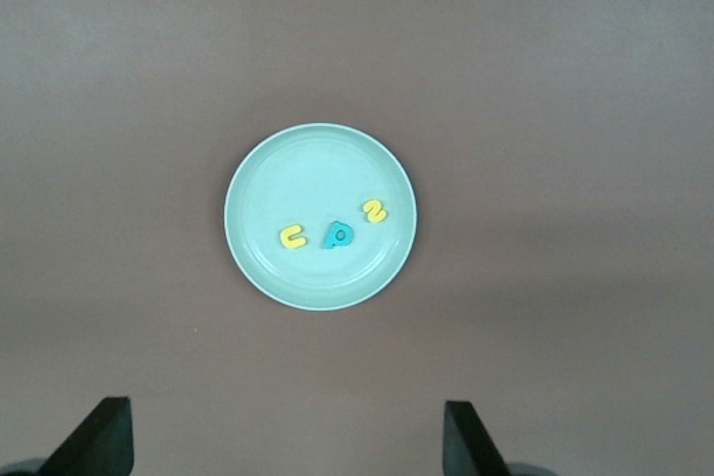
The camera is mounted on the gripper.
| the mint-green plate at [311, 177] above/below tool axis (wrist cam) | up: 58 millimeters |
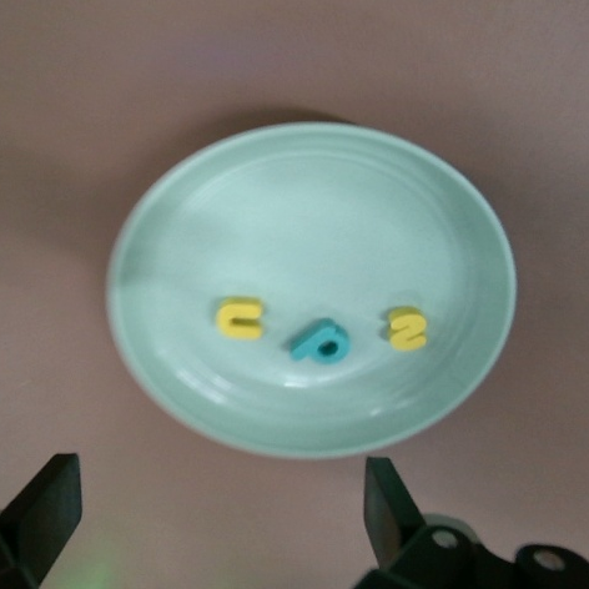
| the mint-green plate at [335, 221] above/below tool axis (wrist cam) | up: 85 millimeters |
